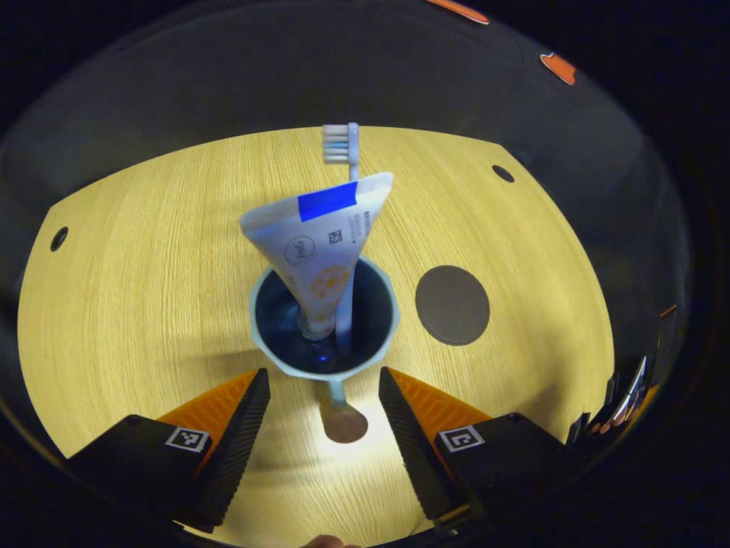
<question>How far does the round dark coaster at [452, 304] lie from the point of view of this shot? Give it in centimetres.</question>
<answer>28.7</answer>
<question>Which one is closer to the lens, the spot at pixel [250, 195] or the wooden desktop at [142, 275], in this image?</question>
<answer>wooden desktop at [142, 275]</answer>
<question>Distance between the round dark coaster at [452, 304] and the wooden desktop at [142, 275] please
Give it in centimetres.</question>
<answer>39.3</answer>
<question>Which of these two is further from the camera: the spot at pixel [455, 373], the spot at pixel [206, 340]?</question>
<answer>spot at pixel [455, 373]</answer>
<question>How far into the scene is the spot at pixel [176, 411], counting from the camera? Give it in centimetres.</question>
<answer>7.0</answer>
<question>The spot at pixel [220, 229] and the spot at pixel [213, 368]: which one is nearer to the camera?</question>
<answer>spot at pixel [213, 368]</answer>
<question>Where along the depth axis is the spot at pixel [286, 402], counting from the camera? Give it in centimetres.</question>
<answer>20.0</answer>
